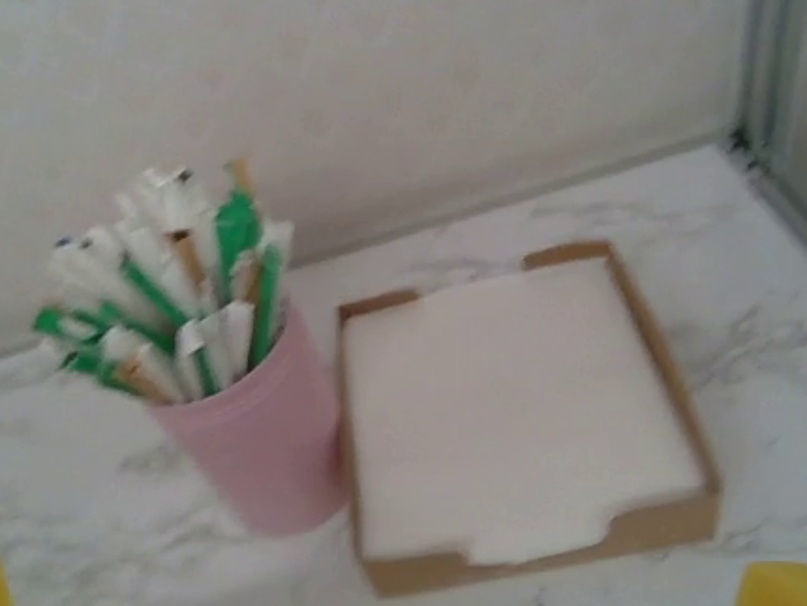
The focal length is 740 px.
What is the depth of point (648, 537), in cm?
42.4
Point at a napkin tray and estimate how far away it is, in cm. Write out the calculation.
Pixel: (518, 419)
Edges: (344, 447), (683, 383)
Size in pixels = sqrt((683 - 344)**2 + (447 - 383)**2) = 345 px
Actual size ~ 21.4 cm
Depth = focal length * actual size / size in pixels = 740 * 21.4 / 345 = 45.9 cm
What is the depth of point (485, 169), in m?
0.68
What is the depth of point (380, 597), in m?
0.46
